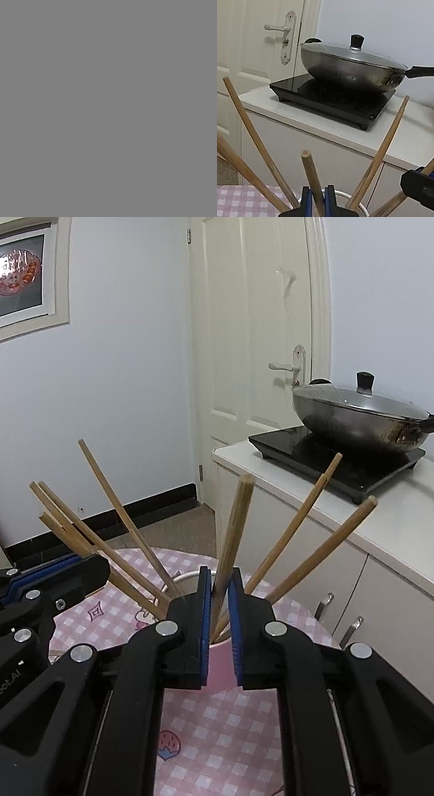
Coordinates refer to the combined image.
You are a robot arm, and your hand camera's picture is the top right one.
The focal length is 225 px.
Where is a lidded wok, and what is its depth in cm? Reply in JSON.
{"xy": [352, 65], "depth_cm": 50.5}
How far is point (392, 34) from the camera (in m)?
0.765
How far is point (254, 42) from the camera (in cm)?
105.8
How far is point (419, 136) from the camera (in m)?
0.536
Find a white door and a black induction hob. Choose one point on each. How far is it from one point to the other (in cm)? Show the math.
White door: at (258, 4), depth: about 96.6 cm
Black induction hob: at (334, 98), depth: about 55.4 cm
Gap across the image: about 66.8 cm
Depth gap = 96.6 - 55.4 = 41.2 cm
Straight-line distance = sqrt(gap across the image^2 + depth gap^2) = sqrt(66.8^2 + 41.2^2) = 78.5 cm
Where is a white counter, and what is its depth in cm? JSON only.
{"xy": [406, 145], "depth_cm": 47.8}
